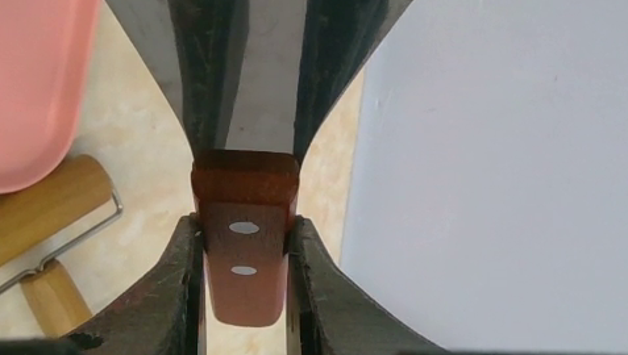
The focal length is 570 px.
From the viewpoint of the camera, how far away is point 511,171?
1.812 feet

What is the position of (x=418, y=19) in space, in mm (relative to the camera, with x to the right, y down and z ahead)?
(98, -152, 547)

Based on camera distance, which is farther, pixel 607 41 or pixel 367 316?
pixel 607 41

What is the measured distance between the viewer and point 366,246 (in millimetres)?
685

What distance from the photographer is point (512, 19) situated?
499 mm

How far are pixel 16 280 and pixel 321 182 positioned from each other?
0.329m

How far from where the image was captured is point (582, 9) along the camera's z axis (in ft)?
1.533

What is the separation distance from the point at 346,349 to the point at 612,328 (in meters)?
0.565

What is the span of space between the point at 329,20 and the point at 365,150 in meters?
0.559

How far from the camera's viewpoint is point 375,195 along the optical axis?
65.0cm

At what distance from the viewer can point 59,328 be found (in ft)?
0.935

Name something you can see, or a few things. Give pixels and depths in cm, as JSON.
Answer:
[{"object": "wooden rolling pin", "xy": [0, 237], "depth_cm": 25.9}, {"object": "scraper", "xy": [244, 260], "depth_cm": 14.1}]

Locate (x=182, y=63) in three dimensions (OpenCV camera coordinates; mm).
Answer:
(-20, -17, 84)

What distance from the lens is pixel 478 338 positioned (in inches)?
25.37

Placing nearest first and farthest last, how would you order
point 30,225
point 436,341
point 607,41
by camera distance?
point 30,225
point 607,41
point 436,341

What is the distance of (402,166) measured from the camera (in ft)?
2.026

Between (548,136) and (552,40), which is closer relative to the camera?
(552,40)
